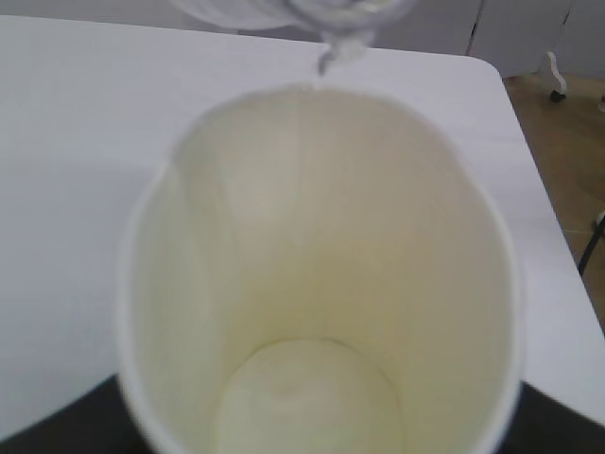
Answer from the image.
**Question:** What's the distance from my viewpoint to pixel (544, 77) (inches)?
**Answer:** 61.8

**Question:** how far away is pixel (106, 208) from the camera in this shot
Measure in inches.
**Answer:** 11.1

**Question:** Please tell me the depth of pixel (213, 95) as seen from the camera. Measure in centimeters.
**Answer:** 38.0

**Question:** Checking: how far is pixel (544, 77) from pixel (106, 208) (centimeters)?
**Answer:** 165.0

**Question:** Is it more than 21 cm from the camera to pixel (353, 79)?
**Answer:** yes

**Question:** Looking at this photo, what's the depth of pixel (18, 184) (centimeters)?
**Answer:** 29.4

